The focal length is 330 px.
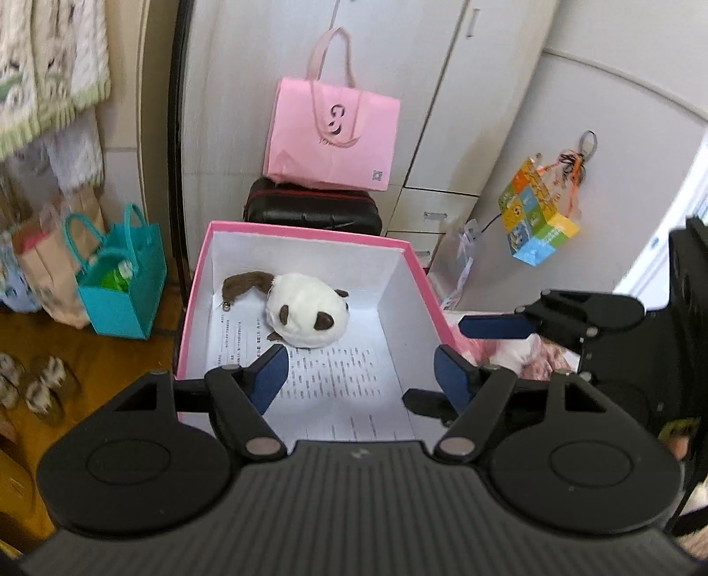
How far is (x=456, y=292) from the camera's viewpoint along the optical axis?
3.378 feet

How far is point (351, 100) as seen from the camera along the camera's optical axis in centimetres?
61.7

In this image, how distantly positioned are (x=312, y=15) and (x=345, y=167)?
0.34 m

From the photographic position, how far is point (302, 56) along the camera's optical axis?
566mm

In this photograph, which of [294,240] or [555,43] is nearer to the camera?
[294,240]

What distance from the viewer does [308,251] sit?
0.26m

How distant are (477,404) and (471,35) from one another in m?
0.84

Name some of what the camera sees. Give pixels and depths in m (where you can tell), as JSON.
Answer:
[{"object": "open pink box", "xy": [198, 286], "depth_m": 0.201}, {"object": "pink tote bag", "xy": [332, 132], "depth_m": 0.627}, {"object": "black suitcase", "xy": [309, 210], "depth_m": 0.657}, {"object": "teal bag", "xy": [119, 283]}]

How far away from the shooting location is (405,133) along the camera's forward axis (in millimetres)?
762

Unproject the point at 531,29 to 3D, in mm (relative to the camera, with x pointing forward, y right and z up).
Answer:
(596, 455, 643)

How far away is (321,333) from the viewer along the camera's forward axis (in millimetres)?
245

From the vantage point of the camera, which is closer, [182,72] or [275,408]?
[275,408]

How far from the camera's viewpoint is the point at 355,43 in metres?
0.58

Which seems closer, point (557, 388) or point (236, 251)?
point (557, 388)

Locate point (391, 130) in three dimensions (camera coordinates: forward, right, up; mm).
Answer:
(665, 72, 308)

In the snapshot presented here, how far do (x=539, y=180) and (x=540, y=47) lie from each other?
1.321 feet

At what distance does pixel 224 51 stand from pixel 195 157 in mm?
239

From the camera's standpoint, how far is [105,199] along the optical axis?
65.6 centimetres
